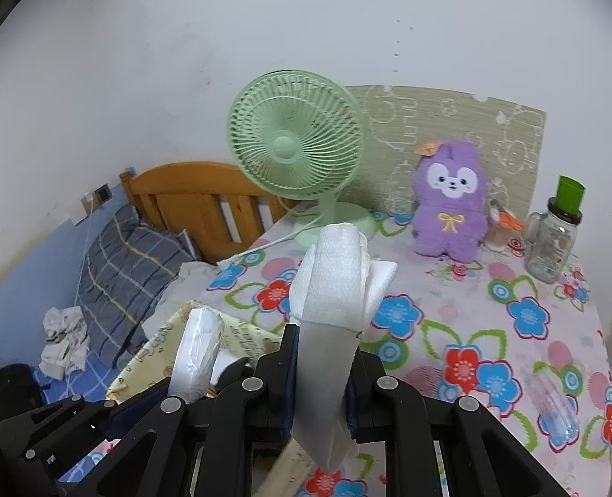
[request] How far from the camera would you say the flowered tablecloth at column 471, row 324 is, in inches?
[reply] About 12.3 in
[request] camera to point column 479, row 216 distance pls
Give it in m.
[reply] About 0.393 m
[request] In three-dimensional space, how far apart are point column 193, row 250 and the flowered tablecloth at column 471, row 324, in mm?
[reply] About 960 mm
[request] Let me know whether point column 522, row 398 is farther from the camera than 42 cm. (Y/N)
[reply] N
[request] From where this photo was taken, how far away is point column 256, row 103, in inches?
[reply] About 13.5 in
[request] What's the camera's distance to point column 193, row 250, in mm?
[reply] About 986 mm
